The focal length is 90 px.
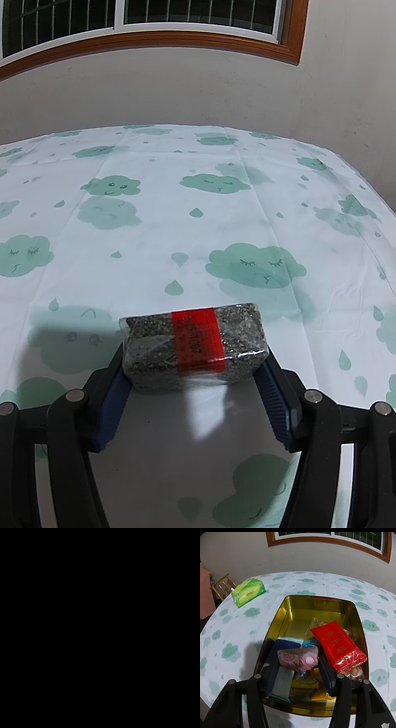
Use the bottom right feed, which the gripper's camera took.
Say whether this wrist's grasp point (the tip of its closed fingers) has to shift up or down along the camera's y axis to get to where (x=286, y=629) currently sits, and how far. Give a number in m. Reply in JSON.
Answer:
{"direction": "up", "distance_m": 0.043}

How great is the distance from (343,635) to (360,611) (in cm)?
17.6

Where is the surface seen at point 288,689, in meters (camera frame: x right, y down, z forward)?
(-0.013, 0.083, 0.111)

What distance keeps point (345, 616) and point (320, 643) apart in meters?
0.14

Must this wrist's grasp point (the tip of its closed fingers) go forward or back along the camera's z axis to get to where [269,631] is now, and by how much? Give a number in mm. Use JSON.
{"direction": "forward", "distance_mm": 37}

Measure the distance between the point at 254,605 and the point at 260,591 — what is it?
0.245 ft

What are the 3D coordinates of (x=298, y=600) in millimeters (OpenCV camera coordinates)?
(2, -76, 232)

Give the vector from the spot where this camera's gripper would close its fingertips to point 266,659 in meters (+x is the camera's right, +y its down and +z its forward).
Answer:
(-0.055, 0.010, 0.022)

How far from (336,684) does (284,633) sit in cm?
17.0

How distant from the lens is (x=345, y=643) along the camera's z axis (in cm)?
13.1

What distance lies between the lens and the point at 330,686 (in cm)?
6.2

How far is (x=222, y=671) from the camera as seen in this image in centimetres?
16.5

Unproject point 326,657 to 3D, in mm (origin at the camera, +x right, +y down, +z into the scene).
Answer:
(44, 42, 132)

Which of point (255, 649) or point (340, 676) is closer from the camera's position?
point (340, 676)

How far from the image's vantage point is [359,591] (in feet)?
1.05

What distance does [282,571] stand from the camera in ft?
3.44

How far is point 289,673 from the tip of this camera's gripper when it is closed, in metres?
0.03

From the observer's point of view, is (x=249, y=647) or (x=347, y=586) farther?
(x=347, y=586)

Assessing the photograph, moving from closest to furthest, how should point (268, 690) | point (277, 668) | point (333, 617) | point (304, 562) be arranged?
point (268, 690), point (277, 668), point (333, 617), point (304, 562)

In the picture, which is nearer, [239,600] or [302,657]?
[302,657]

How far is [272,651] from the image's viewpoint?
163 mm

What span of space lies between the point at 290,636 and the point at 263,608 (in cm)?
14.5

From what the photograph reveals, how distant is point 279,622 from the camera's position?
206 millimetres

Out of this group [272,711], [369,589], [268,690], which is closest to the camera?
[268,690]

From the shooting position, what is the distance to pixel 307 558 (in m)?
0.86

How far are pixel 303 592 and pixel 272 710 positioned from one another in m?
0.36

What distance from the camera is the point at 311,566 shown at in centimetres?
93.5
